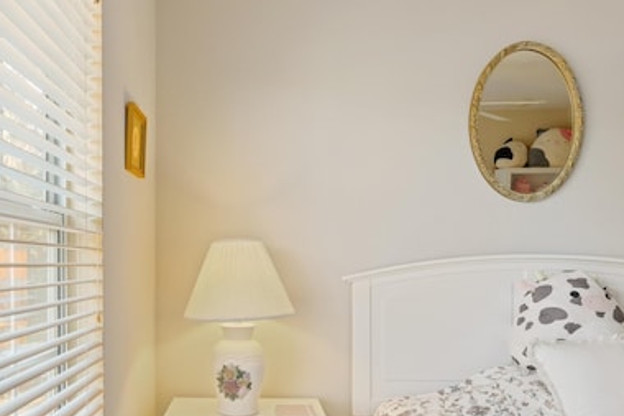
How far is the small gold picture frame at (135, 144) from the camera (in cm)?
191.4
